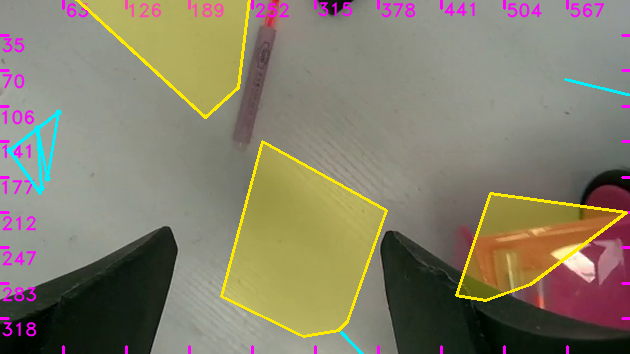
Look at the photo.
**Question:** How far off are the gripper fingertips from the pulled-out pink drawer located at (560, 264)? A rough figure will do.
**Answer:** 157 mm.

